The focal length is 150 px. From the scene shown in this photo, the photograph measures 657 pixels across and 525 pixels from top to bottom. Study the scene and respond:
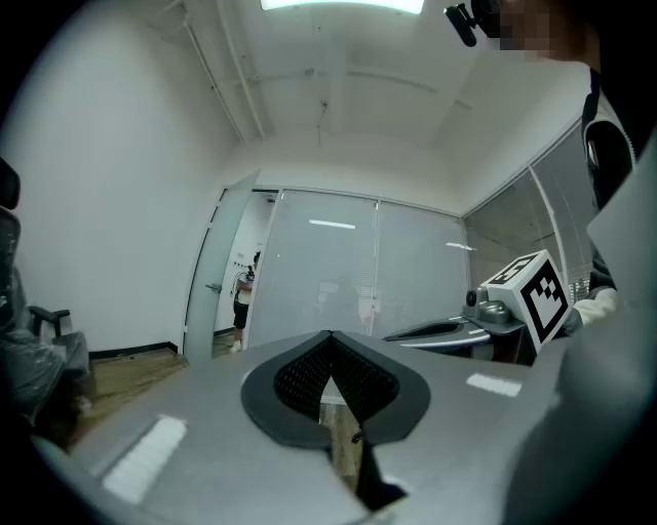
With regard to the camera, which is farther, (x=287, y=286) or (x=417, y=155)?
(x=417, y=155)

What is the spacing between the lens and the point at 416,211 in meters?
1.638

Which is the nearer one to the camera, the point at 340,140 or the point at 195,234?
the point at 195,234

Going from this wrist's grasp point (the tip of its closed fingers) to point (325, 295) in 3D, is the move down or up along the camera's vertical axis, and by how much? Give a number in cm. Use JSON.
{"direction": "down", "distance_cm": 28.3}

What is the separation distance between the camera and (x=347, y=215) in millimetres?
1630

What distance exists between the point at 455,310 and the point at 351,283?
3.925 feet

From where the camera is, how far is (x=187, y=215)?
141.5cm

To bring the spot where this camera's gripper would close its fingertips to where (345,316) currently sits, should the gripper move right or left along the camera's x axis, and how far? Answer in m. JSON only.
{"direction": "right", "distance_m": 0.150}

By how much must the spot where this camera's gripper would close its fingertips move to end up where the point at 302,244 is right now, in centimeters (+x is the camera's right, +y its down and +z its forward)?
(-27.5, -21.4, 145.1)

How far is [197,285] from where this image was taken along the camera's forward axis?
1.443 metres

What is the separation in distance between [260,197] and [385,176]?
158.5cm

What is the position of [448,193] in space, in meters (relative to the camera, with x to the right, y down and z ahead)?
(1.614, -0.908, 1.692)

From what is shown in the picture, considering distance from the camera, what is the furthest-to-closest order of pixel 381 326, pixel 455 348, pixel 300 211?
pixel 300 211 > pixel 381 326 > pixel 455 348

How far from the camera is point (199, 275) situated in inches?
58.32

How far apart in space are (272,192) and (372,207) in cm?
119.7

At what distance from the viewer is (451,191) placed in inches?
66.98

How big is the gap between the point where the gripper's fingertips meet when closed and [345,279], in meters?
1.377

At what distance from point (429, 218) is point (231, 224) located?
2.136 metres

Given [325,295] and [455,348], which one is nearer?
[455,348]

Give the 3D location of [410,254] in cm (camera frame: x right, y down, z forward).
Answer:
(85.6, -5.7, 151.6)

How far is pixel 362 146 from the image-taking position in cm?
187.8

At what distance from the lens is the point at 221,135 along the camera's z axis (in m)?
1.575

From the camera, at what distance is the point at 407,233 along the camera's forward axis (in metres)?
1.575

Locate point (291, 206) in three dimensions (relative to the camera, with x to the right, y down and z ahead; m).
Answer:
(-0.422, -0.607, 1.668)

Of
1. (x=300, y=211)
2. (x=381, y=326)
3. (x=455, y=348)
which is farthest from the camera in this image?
(x=300, y=211)

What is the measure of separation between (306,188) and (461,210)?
2.025 metres

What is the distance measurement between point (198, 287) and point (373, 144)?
9.579 ft
